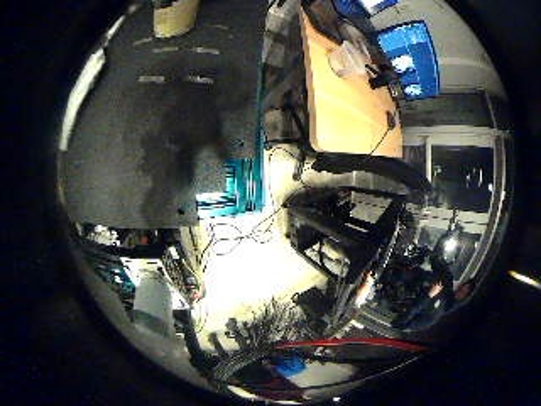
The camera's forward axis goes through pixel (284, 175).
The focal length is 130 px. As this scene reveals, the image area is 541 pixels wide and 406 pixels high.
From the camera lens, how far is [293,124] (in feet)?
3.78

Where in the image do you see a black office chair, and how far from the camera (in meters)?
(364, 212), 1.632 meters

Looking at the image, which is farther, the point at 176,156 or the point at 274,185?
the point at 274,185

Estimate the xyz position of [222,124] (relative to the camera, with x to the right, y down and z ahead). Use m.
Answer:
(-0.093, -0.065, 0.160)

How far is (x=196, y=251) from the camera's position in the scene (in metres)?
0.73

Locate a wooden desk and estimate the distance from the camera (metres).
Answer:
(347, 102), 0.350 metres

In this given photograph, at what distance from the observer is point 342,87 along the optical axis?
33.8 centimetres

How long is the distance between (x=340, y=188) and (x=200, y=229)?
1.37m

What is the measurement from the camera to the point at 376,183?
151.9cm

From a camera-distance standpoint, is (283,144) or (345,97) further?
(283,144)

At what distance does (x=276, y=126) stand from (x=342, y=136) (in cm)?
83.2

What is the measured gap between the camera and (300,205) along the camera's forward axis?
3.239ft

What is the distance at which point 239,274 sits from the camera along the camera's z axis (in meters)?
0.92

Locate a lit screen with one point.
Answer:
(408, 58)

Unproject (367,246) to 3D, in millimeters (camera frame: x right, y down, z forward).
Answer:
(320, 305, 410)

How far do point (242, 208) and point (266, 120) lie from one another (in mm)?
958

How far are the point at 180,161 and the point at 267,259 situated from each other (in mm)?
1306

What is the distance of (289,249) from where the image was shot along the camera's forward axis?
1.22 metres

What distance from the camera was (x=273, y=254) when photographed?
1.11 m

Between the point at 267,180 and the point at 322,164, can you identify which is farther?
the point at 267,180
